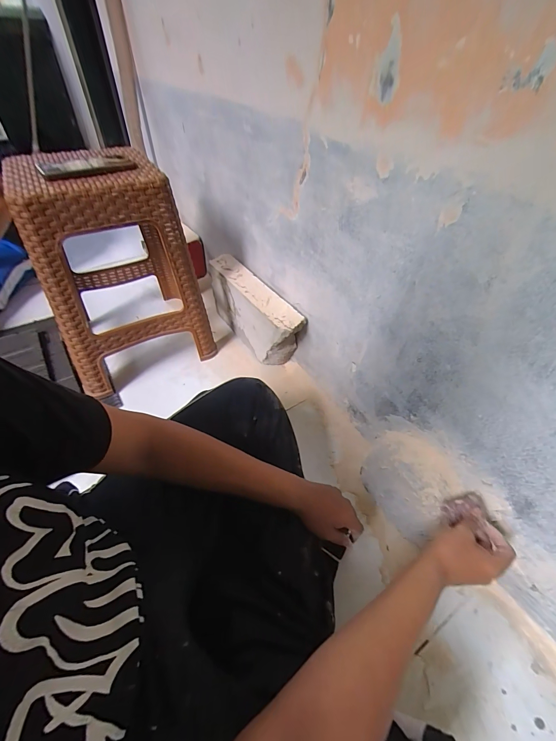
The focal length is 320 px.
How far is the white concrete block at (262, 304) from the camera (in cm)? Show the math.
Edges: (210, 275), (296, 348)
Physical size ~ 32.3 cm
Size in the image = sqrt((296 - 210)**2 + (348 - 275)**2) = 113 px
Distance from the camera = focal length * physical size / size in the image = 320 * 32.3 / 113 = 91.5 cm
